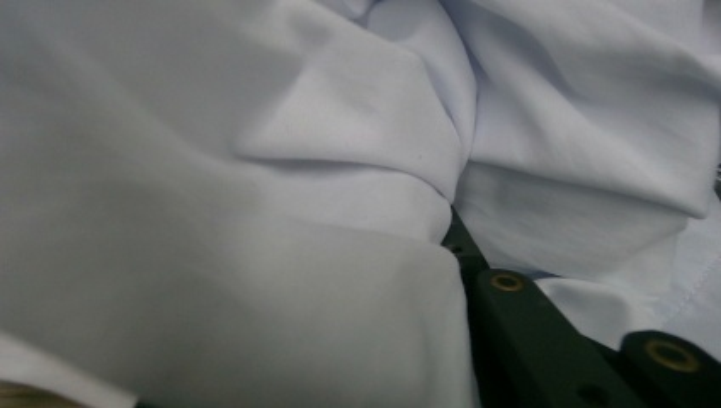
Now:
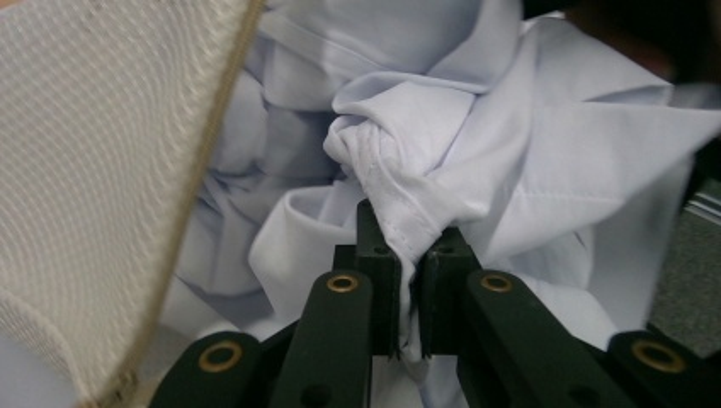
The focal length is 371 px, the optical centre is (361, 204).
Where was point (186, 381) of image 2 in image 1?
on the gripper
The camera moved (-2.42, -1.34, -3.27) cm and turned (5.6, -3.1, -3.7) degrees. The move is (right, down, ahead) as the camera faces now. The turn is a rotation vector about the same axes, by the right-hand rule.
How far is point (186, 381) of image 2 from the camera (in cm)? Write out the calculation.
Match in image 1: it moves with the camera, so can't triangulate
Depth ≈ 5.3 cm
